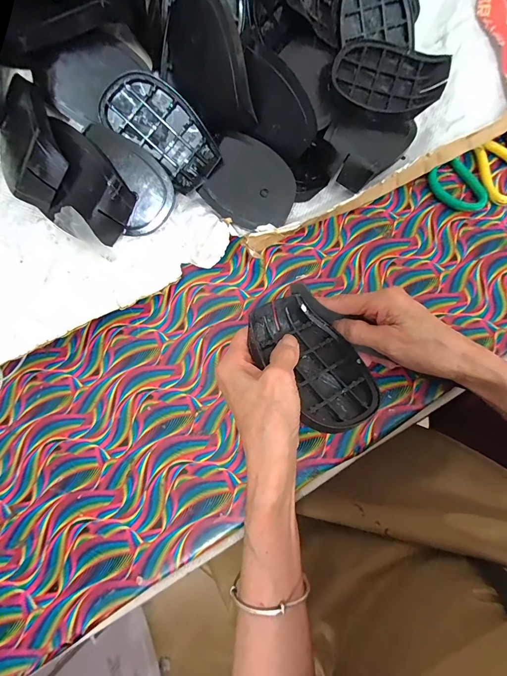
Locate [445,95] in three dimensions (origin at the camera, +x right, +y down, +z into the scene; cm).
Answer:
(24.2, -30.6, 41.7)

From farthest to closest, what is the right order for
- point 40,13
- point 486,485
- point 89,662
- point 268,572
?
point 89,662
point 486,485
point 40,13
point 268,572

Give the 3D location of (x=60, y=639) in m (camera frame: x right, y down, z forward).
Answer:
(-0.163, 0.255, 0.280)

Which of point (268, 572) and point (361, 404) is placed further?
point (361, 404)

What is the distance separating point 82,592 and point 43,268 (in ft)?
1.057

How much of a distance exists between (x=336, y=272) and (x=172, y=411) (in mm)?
233

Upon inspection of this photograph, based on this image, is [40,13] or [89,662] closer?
[40,13]

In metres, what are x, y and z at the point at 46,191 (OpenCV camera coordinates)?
(-0.211, -0.149, 0.337)

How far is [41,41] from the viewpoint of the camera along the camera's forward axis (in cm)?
32.5

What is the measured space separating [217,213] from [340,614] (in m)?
0.471

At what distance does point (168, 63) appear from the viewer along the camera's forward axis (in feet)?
1.220

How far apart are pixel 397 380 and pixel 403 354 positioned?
6.1 cm

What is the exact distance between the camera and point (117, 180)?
33.2 centimetres

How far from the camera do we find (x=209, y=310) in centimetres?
36.7

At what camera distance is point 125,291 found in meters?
0.363

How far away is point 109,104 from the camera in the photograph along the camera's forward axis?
0.355m

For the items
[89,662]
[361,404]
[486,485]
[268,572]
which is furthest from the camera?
[89,662]

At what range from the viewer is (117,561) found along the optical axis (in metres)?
0.296

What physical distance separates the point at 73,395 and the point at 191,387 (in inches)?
4.93

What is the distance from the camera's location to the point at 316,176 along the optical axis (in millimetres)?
408

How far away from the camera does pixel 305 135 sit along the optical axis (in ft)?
1.167

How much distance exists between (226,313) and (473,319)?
0.260m

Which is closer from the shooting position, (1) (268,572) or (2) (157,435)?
(1) (268,572)
